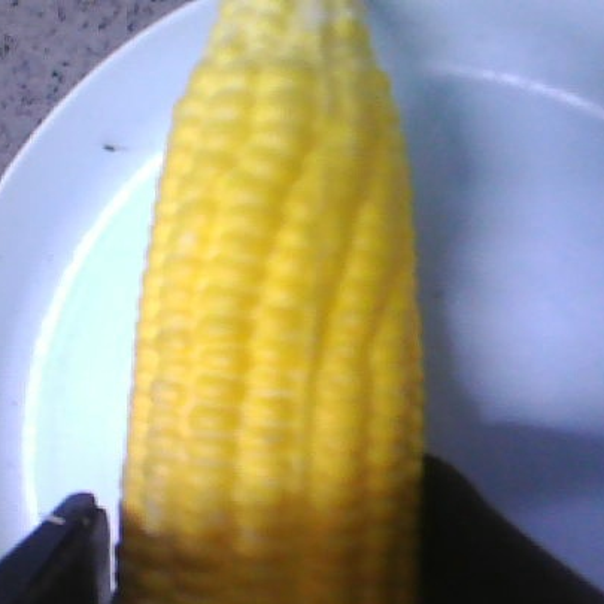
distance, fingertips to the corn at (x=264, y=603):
2.0 centimetres
